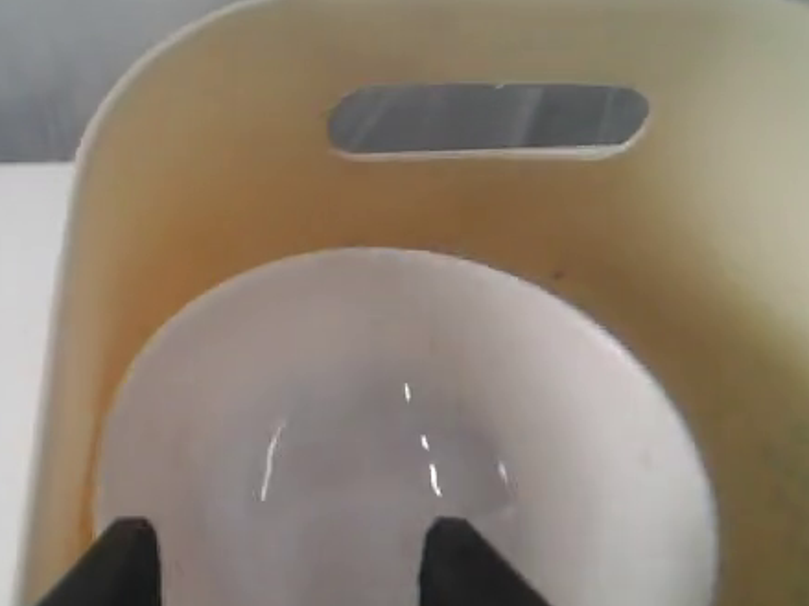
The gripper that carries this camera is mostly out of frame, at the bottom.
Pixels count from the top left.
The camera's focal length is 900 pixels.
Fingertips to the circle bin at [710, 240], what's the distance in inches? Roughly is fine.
Approximately 6 in.

